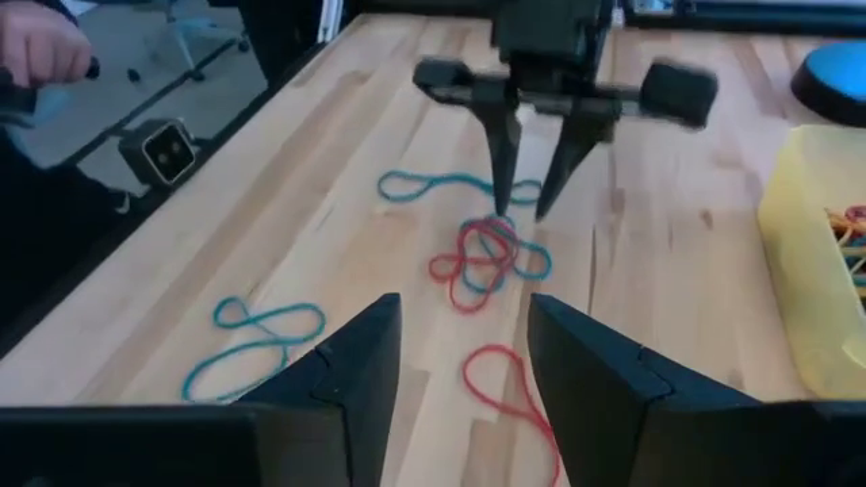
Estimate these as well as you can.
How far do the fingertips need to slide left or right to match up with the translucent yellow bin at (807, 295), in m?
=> 0.205 meters right
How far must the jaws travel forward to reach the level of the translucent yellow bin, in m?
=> ~0.128 meters
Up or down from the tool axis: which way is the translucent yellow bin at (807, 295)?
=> down
